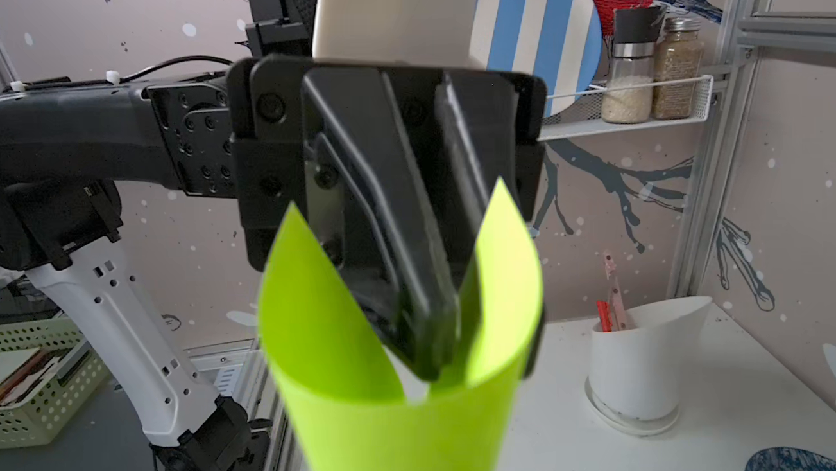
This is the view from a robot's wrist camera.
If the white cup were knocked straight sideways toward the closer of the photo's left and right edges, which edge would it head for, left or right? right
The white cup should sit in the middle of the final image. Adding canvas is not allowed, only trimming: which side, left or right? left
